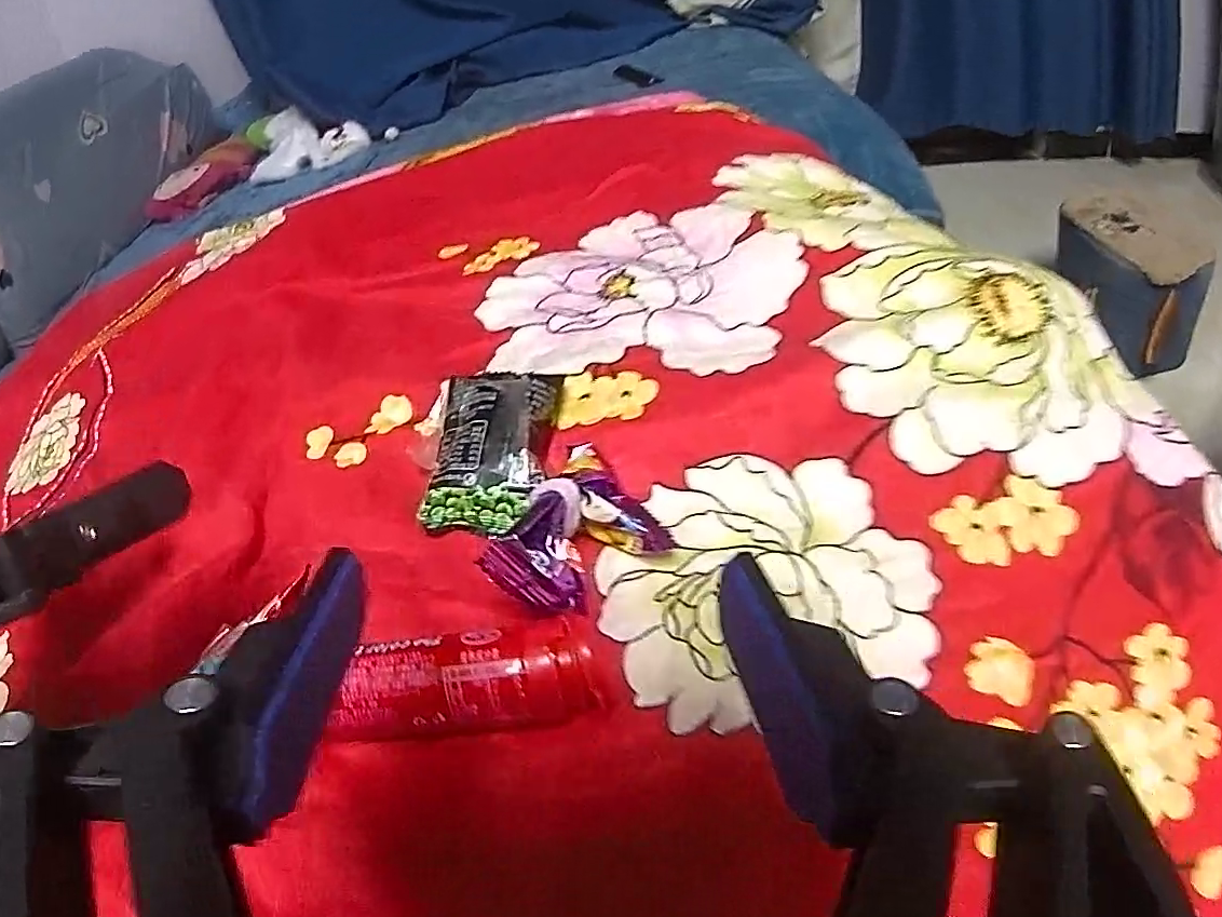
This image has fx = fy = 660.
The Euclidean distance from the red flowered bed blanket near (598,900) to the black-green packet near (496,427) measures 17.1 cm.
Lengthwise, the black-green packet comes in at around 6.4 cm.
